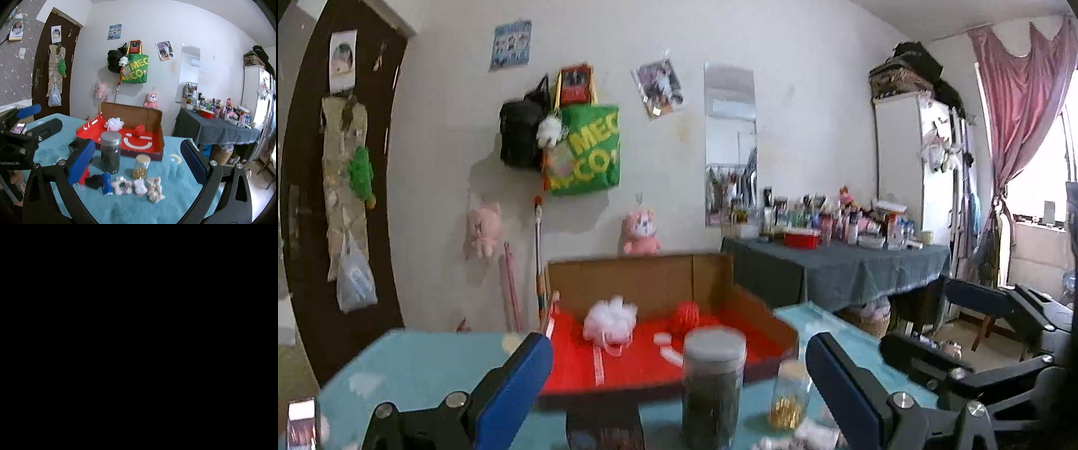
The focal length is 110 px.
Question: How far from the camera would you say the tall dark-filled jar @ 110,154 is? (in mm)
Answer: 254 mm

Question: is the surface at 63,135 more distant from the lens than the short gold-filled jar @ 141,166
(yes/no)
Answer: yes

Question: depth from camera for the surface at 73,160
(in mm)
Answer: 66 mm

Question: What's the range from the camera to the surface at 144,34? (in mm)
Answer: 1250 mm

